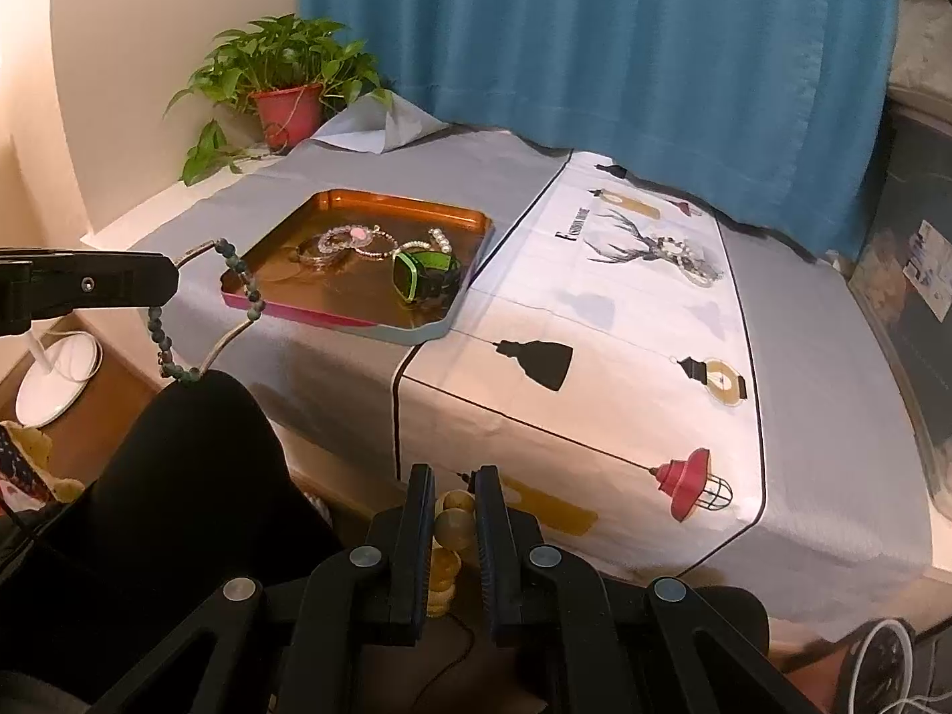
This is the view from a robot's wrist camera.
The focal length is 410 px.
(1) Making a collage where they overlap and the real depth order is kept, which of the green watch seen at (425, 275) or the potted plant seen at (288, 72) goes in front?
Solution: the green watch
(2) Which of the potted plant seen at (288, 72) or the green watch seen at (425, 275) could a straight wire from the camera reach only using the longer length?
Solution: the potted plant
